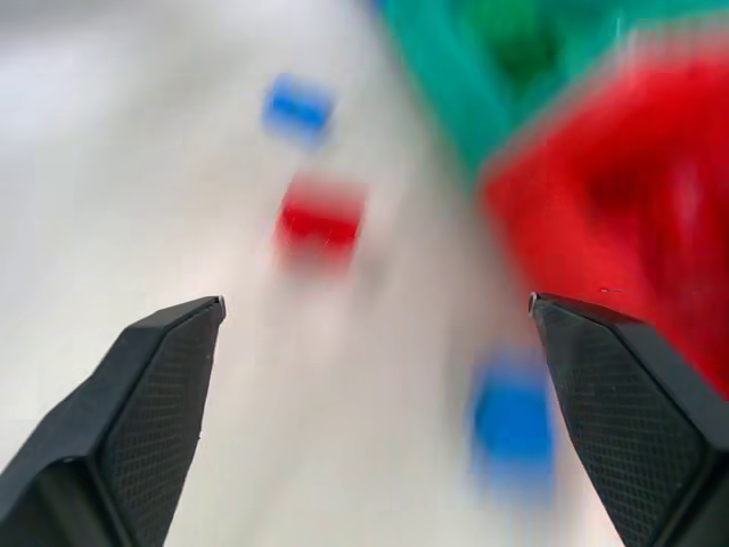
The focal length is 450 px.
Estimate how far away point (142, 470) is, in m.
0.064
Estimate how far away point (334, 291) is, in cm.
19.3
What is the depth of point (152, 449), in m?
0.066
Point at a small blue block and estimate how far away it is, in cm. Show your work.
Position in the image: (297, 108)
Opposite edges: (268, 96), (327, 121)
Size in the image = √((327 - 268)² + (121 - 96)²) = 64 px
Actual size ≈ 3.6 cm
Depth = focal length × actual size / size in the image = 450 × 3.6 / 64 = 25.3 cm
